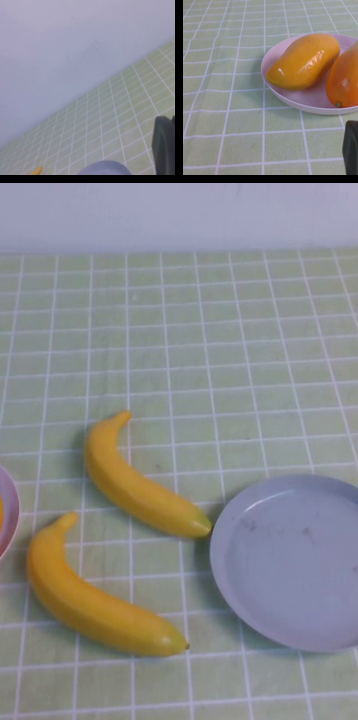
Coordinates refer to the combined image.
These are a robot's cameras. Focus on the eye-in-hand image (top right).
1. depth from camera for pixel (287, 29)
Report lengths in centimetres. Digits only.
44.2
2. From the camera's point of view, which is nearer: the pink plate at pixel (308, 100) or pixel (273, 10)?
pink plate at pixel (308, 100)
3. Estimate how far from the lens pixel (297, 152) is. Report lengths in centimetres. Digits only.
23.4
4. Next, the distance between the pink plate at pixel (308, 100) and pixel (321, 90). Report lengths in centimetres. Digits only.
2.5
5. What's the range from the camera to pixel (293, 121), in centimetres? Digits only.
26.6
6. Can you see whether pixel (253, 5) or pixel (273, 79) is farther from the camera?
pixel (253, 5)
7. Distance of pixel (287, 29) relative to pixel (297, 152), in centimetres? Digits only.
27.9
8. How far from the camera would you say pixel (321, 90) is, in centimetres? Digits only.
29.8
